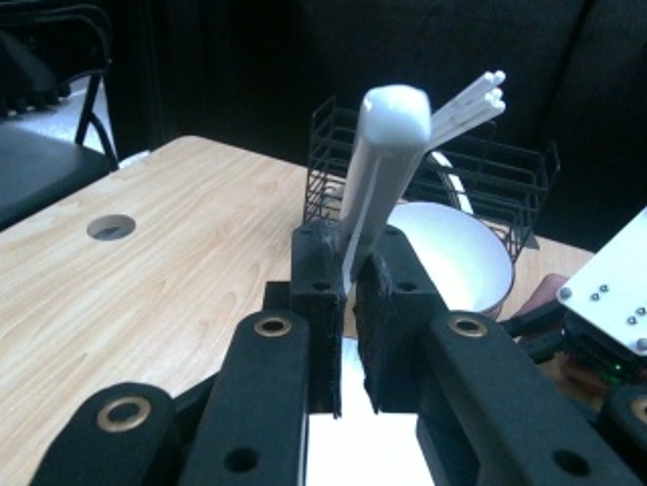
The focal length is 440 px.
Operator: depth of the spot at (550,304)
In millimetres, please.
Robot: 313 mm
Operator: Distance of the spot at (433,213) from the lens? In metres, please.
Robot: 0.371 m
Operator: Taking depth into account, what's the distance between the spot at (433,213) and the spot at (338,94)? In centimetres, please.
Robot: 112.0 cm
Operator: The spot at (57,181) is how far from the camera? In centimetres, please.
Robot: 86.7 cm
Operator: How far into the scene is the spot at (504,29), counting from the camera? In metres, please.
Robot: 1.136 m
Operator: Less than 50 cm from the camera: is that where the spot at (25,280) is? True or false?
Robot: True
